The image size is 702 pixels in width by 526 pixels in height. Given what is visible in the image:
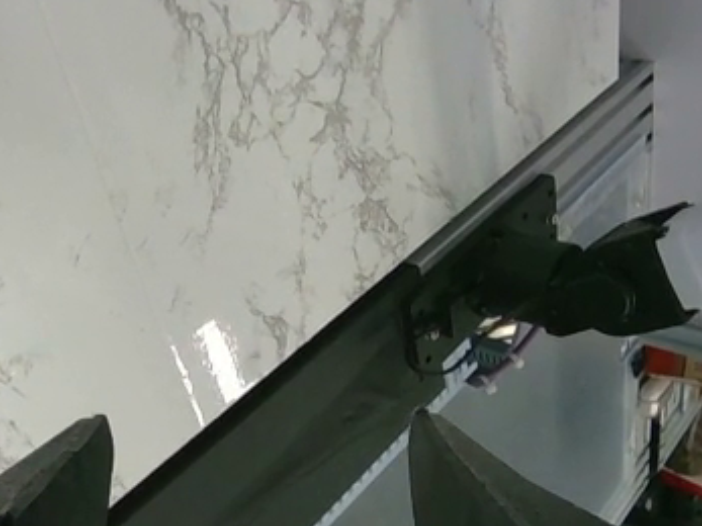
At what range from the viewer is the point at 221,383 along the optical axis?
16.66 inches

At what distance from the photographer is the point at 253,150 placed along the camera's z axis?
408mm

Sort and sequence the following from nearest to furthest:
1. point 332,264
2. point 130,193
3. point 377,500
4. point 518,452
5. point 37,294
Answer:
point 37,294 < point 130,193 < point 332,264 < point 377,500 < point 518,452

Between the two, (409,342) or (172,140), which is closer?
(172,140)

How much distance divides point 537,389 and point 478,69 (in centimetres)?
31.7

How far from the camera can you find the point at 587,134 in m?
0.71

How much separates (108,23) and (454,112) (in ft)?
0.90

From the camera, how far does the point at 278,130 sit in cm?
41.9

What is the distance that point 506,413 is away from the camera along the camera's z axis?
0.70 metres

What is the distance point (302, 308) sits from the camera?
463 mm

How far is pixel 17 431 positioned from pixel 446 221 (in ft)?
1.10

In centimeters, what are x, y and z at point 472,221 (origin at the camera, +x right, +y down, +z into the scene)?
(8.5, -2.9, 58.3)

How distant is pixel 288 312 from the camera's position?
454mm

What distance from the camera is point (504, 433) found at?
0.71 meters

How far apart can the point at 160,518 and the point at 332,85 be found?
9.93 inches

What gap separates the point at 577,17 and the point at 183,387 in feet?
1.45

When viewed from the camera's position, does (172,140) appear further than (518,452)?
No

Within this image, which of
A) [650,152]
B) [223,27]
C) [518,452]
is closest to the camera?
[223,27]

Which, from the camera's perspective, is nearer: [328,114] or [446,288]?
[328,114]

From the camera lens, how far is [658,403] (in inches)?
39.69

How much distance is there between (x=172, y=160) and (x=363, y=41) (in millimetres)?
147

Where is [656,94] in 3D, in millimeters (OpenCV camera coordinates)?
(289, -160, 804)

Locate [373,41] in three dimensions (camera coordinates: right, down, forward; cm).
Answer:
(1.1, -12.5, 46.5)
